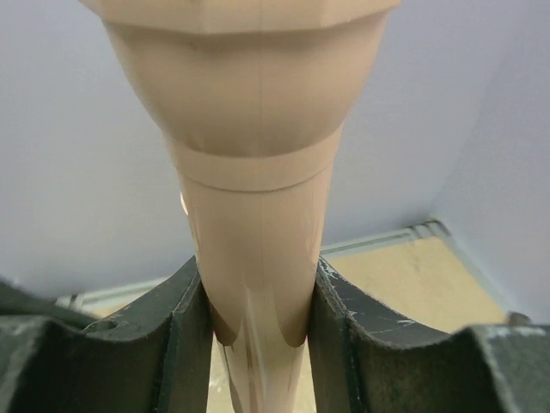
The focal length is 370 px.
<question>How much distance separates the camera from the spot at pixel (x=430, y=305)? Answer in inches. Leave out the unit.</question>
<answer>22.3</answer>
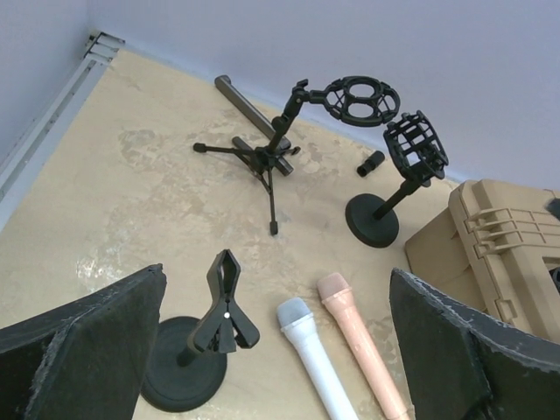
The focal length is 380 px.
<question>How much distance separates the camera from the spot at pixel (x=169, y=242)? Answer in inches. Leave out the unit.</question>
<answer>21.1</answer>
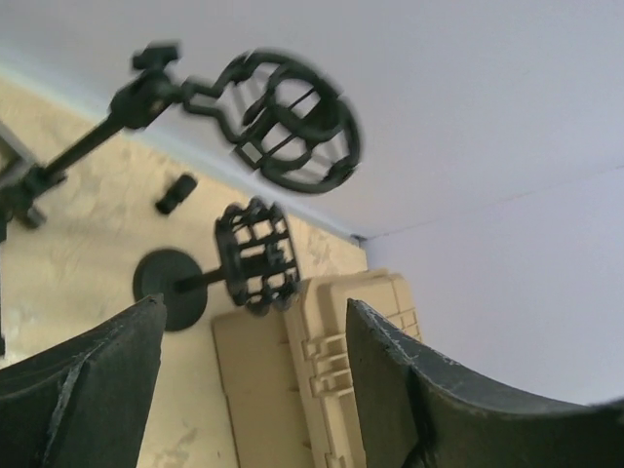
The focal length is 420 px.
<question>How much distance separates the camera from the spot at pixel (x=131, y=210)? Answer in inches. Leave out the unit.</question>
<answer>20.2</answer>
